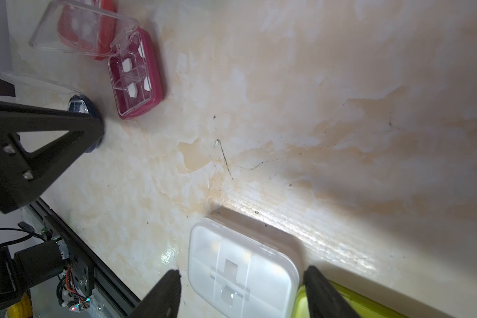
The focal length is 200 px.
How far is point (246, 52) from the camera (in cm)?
15.2
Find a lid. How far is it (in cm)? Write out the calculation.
Location: (244, 276)
Edges: (190, 242), (291, 309)
Size in pixels = sqrt((291 - 190)**2 + (309 - 242)**2) = 121 px
Physical size ~ 9.7 cm
Distance from the camera = focal length * physical size / size in pixels = 200 * 9.7 / 121 = 16.0 cm
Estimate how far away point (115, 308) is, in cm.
31.9
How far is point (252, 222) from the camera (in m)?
0.17
